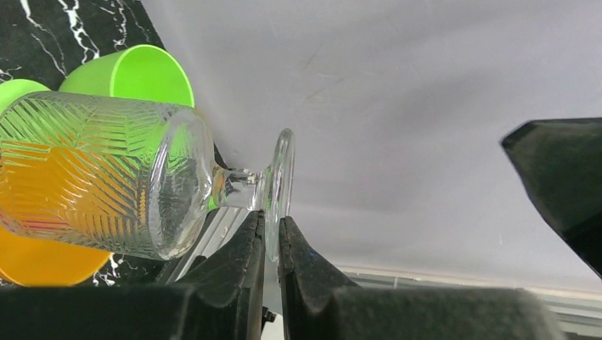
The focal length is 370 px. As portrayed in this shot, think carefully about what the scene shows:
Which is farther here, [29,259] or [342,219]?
[342,219]

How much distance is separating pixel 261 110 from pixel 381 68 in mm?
191

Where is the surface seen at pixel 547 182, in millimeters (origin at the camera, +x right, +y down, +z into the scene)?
(92, 5, 142)

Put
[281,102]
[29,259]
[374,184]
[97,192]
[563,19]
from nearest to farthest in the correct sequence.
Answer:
1. [97,192]
2. [29,259]
3. [563,19]
4. [281,102]
5. [374,184]

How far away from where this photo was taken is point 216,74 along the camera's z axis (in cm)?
53.8

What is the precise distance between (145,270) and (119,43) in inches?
11.22

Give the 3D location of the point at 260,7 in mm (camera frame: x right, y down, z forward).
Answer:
(-51, -201, 452)

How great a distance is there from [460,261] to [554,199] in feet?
1.893

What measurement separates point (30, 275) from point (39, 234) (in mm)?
77

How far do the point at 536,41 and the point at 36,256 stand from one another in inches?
18.89

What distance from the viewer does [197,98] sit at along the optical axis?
580mm

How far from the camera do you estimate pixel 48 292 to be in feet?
0.104

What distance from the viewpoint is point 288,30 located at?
1.519 feet

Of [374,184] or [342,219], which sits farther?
[342,219]

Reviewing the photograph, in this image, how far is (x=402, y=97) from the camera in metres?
0.482

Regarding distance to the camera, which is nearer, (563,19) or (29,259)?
(29,259)

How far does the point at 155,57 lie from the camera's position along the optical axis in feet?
0.883

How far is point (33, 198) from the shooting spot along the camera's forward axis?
0.129m

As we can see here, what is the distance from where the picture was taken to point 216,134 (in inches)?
24.65

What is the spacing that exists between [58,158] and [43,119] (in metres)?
0.020

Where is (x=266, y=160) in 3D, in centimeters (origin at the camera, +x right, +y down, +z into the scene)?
(-6.1, -1.6, 63.9)

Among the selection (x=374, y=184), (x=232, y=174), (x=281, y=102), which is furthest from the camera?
(x=374, y=184)

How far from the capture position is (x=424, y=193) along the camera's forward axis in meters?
0.584
